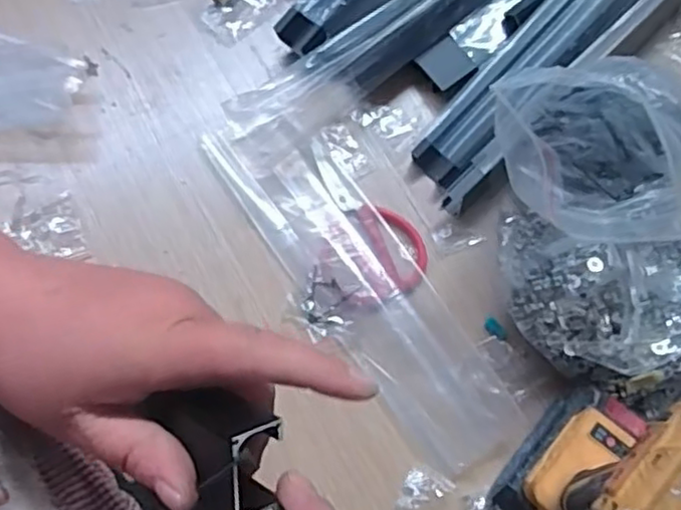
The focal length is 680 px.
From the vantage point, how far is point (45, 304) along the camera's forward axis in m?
0.254

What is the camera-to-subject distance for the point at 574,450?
1.471ft

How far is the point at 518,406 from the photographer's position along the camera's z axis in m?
0.546

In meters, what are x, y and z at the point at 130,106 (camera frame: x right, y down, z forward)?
(-0.199, -0.140, 0.667)

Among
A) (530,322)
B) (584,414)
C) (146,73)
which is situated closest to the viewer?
(584,414)

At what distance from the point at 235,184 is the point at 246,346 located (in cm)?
40.7

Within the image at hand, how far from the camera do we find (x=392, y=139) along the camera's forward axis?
62.8 cm

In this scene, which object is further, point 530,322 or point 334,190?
point 334,190

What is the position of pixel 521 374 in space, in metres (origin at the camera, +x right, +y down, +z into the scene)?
(0.153, 0.101, 0.555)

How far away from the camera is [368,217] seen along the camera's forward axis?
60.9 cm

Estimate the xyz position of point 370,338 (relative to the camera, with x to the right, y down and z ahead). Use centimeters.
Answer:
(2.6, 7.2, 57.1)

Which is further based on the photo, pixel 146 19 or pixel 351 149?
pixel 146 19

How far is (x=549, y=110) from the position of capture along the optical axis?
0.528m

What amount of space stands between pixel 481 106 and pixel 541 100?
0.085 m

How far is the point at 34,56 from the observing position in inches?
26.21

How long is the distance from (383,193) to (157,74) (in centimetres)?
25.2

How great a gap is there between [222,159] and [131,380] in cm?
42.4

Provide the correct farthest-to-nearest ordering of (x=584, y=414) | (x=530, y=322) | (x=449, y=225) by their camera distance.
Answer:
1. (x=449, y=225)
2. (x=530, y=322)
3. (x=584, y=414)

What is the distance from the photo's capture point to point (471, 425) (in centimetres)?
54.6

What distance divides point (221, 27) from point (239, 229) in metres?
0.210

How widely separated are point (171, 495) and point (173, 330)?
0.057 meters

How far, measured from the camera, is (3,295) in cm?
26.0

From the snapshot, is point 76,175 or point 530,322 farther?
point 76,175
